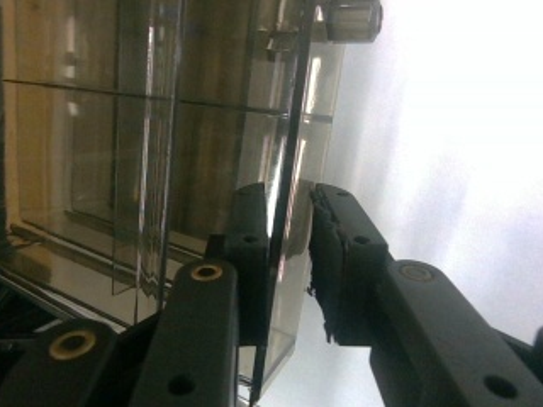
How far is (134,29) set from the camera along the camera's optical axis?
175 millimetres

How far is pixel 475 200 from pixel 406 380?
0.401 ft

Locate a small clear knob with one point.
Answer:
(352, 19)

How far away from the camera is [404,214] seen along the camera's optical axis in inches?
6.80

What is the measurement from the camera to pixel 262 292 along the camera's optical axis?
0.255 ft

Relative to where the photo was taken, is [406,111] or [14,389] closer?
[14,389]

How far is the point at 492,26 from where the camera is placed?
0.146m

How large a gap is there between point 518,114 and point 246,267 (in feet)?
0.436

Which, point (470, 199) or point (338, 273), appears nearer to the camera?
point (338, 273)

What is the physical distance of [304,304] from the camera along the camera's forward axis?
0.203 metres

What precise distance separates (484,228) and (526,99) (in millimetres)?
53

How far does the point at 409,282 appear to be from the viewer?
0.228 feet

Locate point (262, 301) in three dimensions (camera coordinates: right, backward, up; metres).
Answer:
(-0.002, -0.078, -0.021)

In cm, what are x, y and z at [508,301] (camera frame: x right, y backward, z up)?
(10.1, -16.1, -4.2)

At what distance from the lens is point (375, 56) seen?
165 mm

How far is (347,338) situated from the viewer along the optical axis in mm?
79

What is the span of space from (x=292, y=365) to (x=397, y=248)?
0.094 m

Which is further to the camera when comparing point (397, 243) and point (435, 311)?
point (397, 243)
